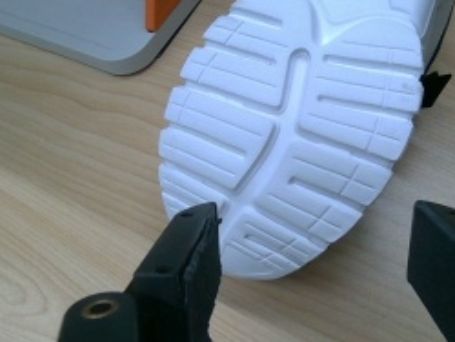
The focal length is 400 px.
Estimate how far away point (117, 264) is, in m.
0.20
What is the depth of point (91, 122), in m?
0.24
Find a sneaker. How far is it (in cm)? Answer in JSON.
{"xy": [293, 106], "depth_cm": 15.4}
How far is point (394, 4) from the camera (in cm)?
14.8
